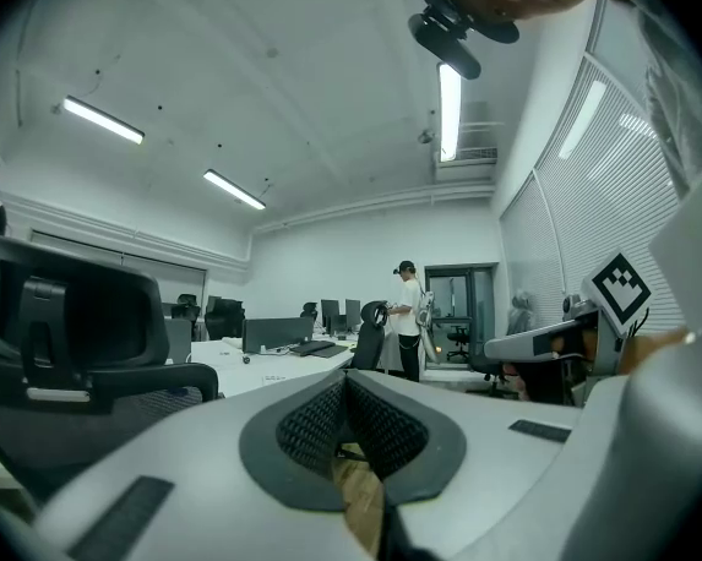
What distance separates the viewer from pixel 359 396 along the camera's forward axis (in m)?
0.091

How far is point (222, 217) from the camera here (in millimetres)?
3336

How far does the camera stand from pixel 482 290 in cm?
270.0

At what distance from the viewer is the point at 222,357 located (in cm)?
100.4

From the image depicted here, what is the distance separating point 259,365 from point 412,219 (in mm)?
2973

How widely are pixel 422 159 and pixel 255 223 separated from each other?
379.9 cm

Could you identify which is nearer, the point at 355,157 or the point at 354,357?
the point at 354,357

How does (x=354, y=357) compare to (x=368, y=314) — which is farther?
(x=354, y=357)

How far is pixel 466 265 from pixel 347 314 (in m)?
1.994

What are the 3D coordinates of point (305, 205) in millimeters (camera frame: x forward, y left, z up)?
(3738, 963, 1618)

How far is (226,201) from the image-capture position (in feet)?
10.614

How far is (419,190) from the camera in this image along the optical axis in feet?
8.522

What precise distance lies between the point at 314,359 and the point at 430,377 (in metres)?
2.219

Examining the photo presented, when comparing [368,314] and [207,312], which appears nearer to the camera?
[368,314]

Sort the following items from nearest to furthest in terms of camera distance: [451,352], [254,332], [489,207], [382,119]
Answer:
[254,332] < [382,119] < [489,207] < [451,352]

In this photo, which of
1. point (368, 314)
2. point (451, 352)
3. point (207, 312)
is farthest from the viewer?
point (451, 352)

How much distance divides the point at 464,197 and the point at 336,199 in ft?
7.714

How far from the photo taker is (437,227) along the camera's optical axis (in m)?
2.802

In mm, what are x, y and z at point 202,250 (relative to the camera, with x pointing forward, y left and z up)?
(2806, 2694, 553)

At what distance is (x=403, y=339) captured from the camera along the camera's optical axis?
212.7 centimetres

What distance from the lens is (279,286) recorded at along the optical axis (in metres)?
3.741

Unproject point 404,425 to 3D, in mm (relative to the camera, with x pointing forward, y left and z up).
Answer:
(62, -22, -58)

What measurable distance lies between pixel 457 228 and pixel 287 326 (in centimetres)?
281.4
